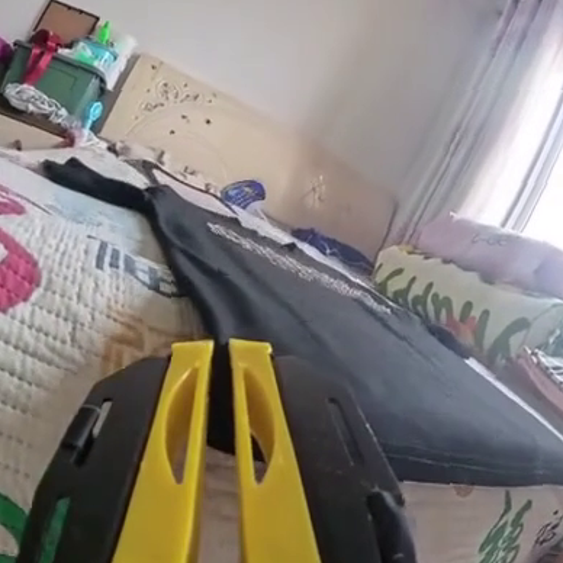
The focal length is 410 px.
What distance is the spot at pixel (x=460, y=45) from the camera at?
9.5 ft.
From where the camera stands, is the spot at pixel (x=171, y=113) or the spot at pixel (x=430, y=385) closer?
Should be the spot at pixel (x=430, y=385).
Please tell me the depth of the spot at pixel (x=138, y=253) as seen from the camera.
About 1.3 ft.
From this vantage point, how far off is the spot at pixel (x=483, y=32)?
I'd say 8.8 ft.
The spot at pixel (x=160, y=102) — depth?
The depth is 8.3 ft.
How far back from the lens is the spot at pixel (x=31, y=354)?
Estimated at 0.7 ft.
